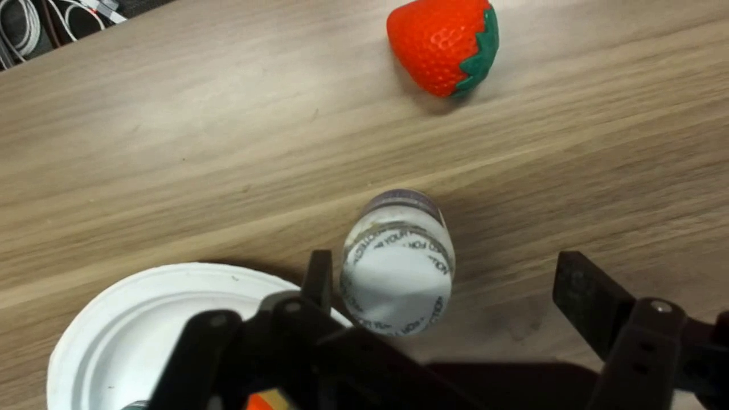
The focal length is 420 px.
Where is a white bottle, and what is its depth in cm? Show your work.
Position in the image: (398, 263)
Opposite edges: (343, 256), (454, 268)
Span in pixels = √((454 − 343)² + (268 − 256)²) = 112 px
Physical span ≈ 4.0 cm
Distance from the camera = focal length × physical span ÷ span in pixels = 420 × 4.0 ÷ 112 = 15.0 cm
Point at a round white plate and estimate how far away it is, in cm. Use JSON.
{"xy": [112, 351], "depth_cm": 25.2}
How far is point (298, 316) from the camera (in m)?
0.110
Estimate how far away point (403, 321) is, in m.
0.149
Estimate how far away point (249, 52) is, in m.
0.219
